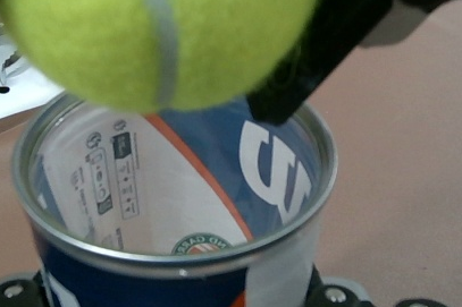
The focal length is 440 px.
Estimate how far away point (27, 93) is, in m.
0.469
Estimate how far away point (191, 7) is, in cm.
7.6
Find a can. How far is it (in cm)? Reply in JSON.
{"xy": [173, 219], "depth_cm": 16.9}
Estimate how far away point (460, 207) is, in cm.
36.5
